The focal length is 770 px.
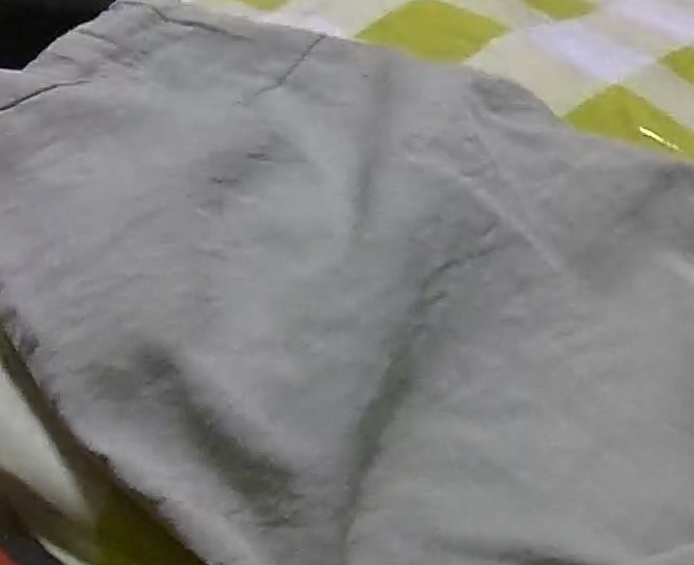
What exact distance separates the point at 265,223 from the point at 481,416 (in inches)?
2.94

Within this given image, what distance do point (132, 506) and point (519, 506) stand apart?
0.09 meters

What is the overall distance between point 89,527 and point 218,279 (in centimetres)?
7.1

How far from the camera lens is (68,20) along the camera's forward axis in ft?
1.23

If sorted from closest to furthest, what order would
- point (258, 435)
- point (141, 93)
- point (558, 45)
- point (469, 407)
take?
point (258, 435) < point (469, 407) < point (141, 93) < point (558, 45)

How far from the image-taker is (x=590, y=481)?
176 mm

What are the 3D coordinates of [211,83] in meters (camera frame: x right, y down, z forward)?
(-0.044, -0.067, 0.250)

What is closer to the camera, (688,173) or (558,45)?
(688,173)

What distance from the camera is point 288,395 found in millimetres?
171

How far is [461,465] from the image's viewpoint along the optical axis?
0.18 meters

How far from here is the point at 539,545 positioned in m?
0.16

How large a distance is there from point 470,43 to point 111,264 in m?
0.25

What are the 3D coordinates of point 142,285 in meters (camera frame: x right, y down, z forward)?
(-0.050, 0.000, 0.185)

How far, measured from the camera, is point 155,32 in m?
0.27

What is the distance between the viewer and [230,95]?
247 mm

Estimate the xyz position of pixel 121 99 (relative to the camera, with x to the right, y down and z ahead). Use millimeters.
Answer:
(-68, -59, 229)

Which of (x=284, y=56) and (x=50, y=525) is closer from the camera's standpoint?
(x=50, y=525)

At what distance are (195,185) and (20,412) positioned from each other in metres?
0.08

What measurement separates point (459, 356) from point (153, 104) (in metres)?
0.12

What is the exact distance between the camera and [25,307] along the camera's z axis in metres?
0.18

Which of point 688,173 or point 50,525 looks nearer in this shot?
point 50,525

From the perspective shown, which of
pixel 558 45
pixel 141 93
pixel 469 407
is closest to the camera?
pixel 469 407

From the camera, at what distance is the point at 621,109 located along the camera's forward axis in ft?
1.12
